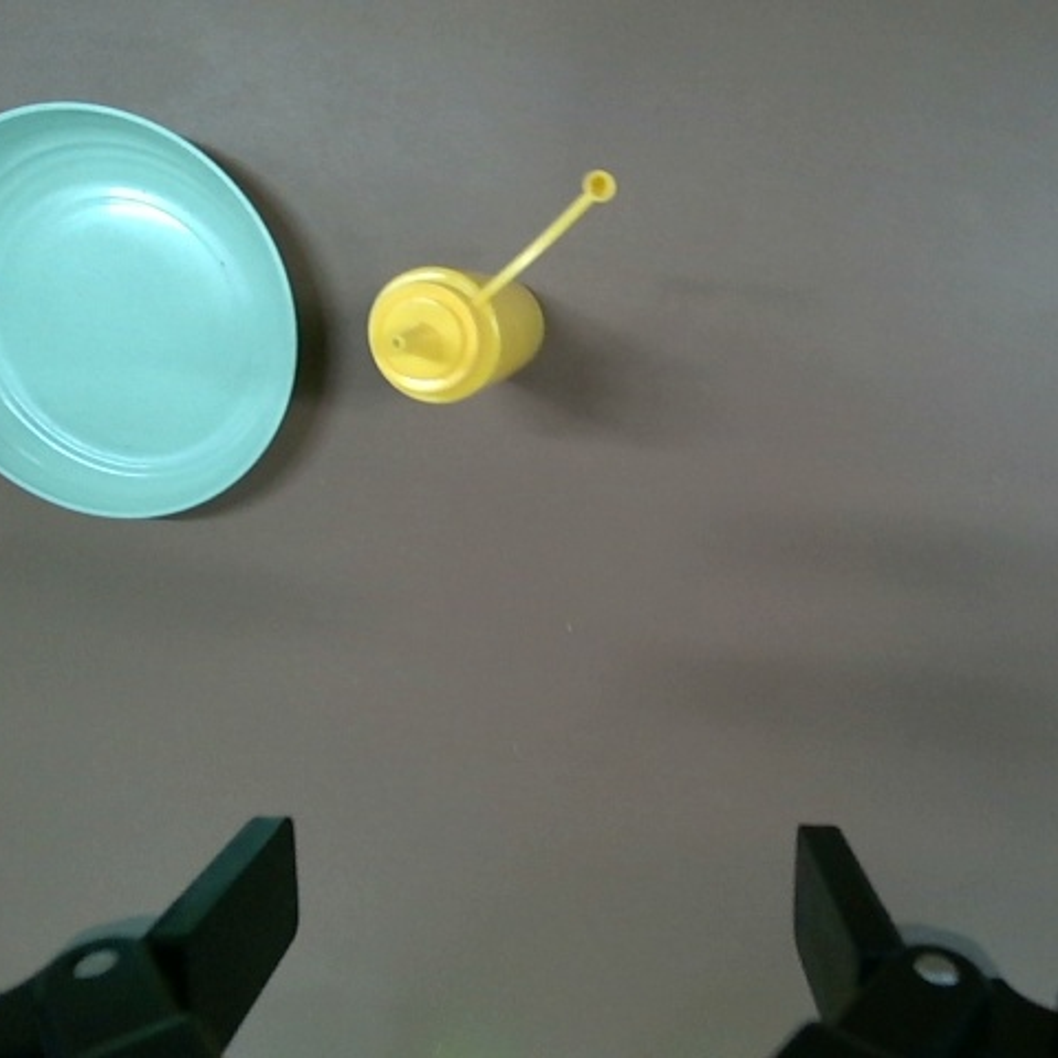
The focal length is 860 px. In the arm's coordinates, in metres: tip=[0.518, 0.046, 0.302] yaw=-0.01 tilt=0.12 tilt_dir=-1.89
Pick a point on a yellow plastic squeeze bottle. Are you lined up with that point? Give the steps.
Yellow plastic squeeze bottle: at (455, 331)
Where the gripper would land: (605, 511)
Offset right in the image ≈ -0.046 m
Offset up in the image ≈ 0.096 m
Image right, in the arm's axes = (cos(yaw), sin(yaw)) = (cos(-0.01), sin(-0.01)) = (1.000, -0.010)
Image up, in the arm's axes = (-sin(yaw), cos(yaw)) = (0.010, 1.000)
Move = offset right · image right + offset up · image up = -0.046 · (1.000, -0.010) + 0.096 · (0.010, 1.000) = (-0.045, 0.096) m
New position = tip + move = (0.518, 0.046) + (-0.045, 0.096) = (0.473, 0.142) m
Length of the move = √((-0.045)² + 0.096²) = 0.106 m
Lined up (within 0.02 m)? 0.106 ≥ 0.02, so no
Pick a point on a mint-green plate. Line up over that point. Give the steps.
Mint-green plate: at (98, 307)
Where the gripper would land: (605, 511)
Offset right in the image ≈ -0.262 m
Offset up in the image ≈ 0.109 m
Image right, in the arm's axes = (cos(yaw), sin(yaw)) = (cos(-0.01), sin(-0.01)) = (1.000, -0.010)
Image up, in the arm's axes = (-sin(yaw), cos(yaw)) = (0.010, 1.000)
Move = offset right · image right + offset up · image up = -0.262 · (1.000, -0.010) + 0.109 · (0.010, 1.000) = (-0.261, 0.112) m
New position = tip + move = (0.518, 0.046) + (-0.261, 0.112) = (0.257, 0.158) m
Length of the move = √((-0.261)² + 0.112²) = 0.284 m
Already lined up (within 0.02 m)? 0.284 ≥ 0.02, so no
